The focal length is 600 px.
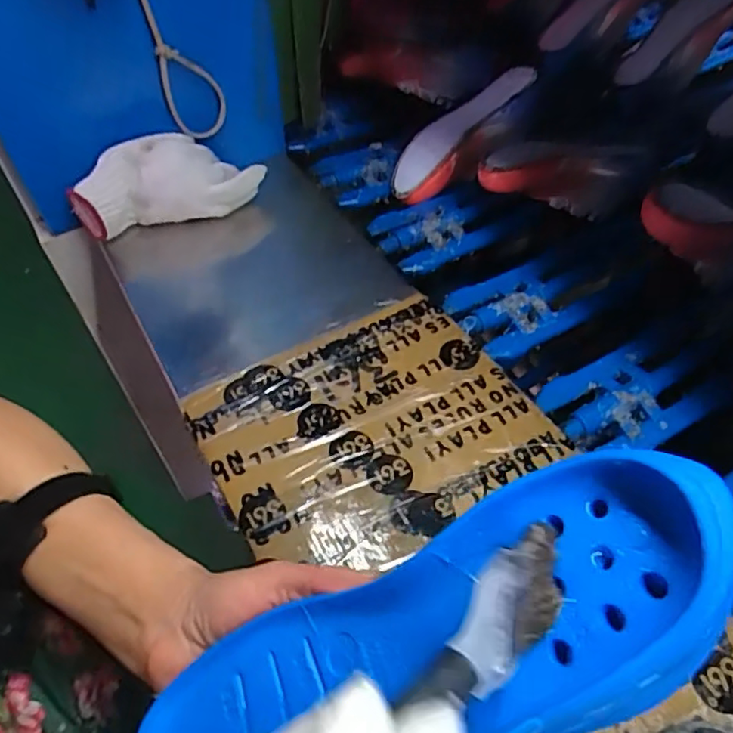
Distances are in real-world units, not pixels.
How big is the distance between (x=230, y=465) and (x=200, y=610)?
17.9cm

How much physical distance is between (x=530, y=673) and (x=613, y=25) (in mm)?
914

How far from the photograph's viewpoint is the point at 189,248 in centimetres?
67.4

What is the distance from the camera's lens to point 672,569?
0.20 m

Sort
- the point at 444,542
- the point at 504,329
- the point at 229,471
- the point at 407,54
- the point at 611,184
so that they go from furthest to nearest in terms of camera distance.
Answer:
1. the point at 407,54
2. the point at 611,184
3. the point at 504,329
4. the point at 229,471
5. the point at 444,542

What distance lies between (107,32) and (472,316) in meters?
0.42

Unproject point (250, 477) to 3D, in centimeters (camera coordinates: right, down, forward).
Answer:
(-8.6, 8.2, 44.8)

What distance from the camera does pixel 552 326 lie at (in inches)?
23.34

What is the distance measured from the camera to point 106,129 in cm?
60.0

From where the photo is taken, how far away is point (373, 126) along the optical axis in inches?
32.24

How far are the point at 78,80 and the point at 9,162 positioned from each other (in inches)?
4.21

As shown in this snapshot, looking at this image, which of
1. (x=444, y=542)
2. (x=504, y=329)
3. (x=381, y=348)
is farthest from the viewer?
(x=504, y=329)

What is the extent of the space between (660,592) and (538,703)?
5.5 centimetres

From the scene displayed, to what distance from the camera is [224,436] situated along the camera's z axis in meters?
0.47

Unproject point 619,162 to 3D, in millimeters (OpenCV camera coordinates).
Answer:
(273, -221, 654)

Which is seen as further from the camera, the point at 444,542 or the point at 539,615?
the point at 444,542

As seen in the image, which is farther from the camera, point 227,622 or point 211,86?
point 211,86

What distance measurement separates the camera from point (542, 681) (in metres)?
0.20

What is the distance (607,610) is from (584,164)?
1.726ft

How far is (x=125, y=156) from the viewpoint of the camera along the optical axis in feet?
1.91

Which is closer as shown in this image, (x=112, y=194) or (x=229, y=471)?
(x=229, y=471)

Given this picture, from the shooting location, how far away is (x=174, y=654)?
0.28 m

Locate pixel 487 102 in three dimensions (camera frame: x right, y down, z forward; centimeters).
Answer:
(14.4, -31.4, 71.9)
